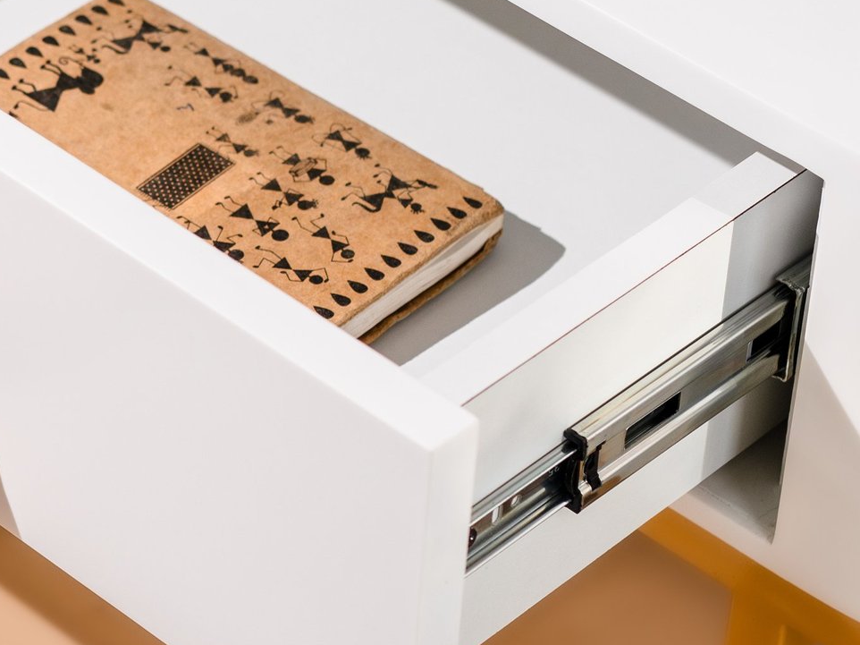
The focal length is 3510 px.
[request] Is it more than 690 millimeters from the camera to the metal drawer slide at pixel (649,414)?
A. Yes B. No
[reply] A
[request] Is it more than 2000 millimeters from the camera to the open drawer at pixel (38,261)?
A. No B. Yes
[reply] A
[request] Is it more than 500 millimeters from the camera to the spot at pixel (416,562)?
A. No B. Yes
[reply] B
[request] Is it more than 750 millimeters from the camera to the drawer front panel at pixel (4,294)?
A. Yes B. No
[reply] A
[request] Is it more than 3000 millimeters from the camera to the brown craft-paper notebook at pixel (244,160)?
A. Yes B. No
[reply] B
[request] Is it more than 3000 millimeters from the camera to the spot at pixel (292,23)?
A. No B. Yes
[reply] A
